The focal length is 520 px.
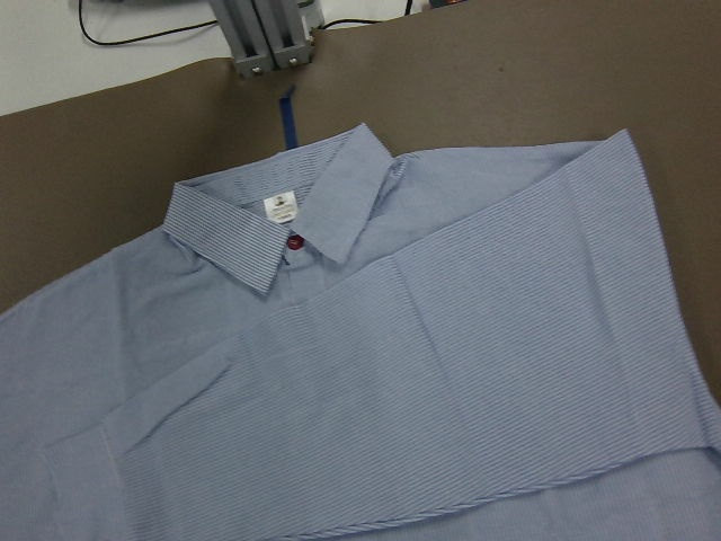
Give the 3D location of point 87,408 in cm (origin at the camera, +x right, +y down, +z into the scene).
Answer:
(-20.5, 10.4, 38.9)

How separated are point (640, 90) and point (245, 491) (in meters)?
0.429

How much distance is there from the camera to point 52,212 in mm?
445

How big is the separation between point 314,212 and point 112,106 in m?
0.222

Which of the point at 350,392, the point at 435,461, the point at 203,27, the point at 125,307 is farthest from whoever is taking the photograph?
the point at 203,27

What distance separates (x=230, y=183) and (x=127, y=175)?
0.304 ft

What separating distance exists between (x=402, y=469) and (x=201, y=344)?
0.174 m

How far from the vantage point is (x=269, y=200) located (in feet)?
1.401

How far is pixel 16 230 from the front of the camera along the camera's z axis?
0.444 metres

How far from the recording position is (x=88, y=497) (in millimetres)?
369

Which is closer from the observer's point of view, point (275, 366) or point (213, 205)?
point (275, 366)

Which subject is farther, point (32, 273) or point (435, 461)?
point (32, 273)

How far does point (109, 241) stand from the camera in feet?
1.413

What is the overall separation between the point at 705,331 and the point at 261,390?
31.4cm

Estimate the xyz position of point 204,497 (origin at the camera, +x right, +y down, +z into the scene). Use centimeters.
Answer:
(-10.8, 15.7, 35.7)

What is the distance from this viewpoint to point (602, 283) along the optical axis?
0.376m

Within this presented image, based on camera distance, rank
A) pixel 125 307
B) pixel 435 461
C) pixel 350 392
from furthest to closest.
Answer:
pixel 125 307 → pixel 350 392 → pixel 435 461

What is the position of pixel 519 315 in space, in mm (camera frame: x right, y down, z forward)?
(114, 33, 376)

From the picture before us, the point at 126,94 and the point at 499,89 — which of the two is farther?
the point at 126,94

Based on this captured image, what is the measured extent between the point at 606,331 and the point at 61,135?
1.581 feet

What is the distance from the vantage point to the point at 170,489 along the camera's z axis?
1.196ft

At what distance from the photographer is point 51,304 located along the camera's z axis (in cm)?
41.8

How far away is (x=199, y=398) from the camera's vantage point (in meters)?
0.382
